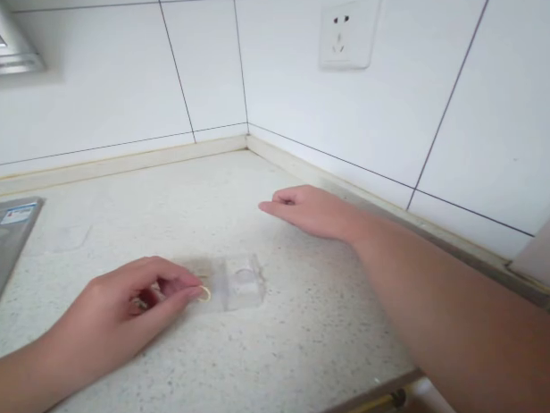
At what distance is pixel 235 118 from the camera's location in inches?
24.39

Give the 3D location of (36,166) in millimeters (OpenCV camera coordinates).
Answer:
(-496, -109, 501)

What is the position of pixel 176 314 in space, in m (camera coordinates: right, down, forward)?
(-0.079, 0.113, 0.220)

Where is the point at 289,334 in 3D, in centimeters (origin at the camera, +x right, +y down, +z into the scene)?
(1.0, 14.4, 25.5)

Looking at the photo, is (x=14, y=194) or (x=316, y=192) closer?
(x=316, y=192)

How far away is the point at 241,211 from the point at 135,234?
160 mm

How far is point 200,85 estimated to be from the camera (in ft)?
1.758

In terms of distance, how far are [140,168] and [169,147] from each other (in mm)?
95

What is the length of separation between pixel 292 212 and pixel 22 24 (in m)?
0.540

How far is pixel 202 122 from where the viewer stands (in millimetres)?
591

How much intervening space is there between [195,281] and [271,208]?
0.505 feet

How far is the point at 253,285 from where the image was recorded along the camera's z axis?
0.299 m

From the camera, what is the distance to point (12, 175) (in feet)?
1.597

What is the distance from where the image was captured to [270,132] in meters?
0.580

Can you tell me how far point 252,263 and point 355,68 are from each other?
30.8 centimetres

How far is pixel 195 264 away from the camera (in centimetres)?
32.3

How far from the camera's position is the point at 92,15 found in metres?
0.375

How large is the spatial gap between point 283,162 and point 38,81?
482 millimetres

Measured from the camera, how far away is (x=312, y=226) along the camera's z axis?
0.327 metres
